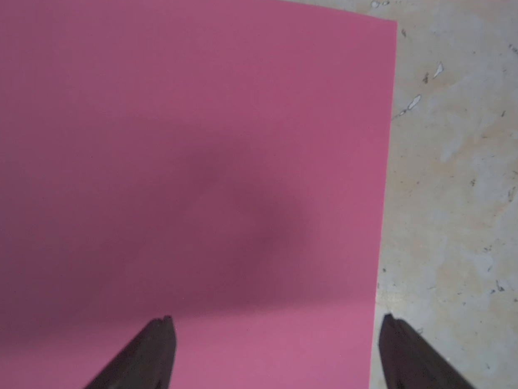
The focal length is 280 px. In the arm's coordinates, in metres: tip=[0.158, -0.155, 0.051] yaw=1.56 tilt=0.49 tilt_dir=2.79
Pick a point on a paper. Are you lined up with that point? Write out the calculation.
Paper: pixel (188, 114)
Where the gripper would land: (251, 275)
Gap right in the picture ~ -0.030 m
Gap up in the picture ~ 0.073 m
Picture right, in the arm's axes = (cos(yaw), sin(yaw)) = (cos(1.56), sin(1.56)) = (0.011, 1.000)
Picture up, in the arm's axes = (-sin(yaw), cos(yaw)) = (-1.000, 0.011)
Move = gap right * picture right + gap up * picture up = -0.030 * (0.011, 1.000) + 0.073 * (-1.000, 0.011) = (-0.073, -0.029) m
Goal = tip + move = (0.158, -0.155) + (-0.073, -0.029) = (0.085, -0.184) m
Length of the move = sqrt((-0.073)**2 + (-0.029)**2) = 0.079 m
Lined up (within 0.02 m)? 0.079 >= 0.02, so no
